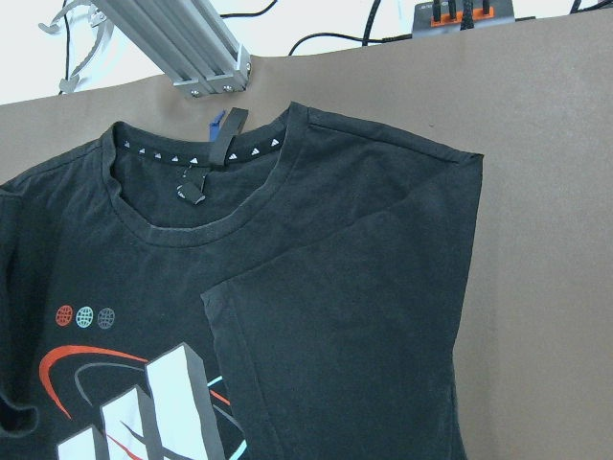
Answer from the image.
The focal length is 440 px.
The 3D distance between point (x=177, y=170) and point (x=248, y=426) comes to 22 centimetres.
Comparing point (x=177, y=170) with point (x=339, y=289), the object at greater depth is point (x=177, y=170).
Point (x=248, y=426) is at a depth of 31 centimetres.
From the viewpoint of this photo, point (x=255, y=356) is 32 centimetres away.
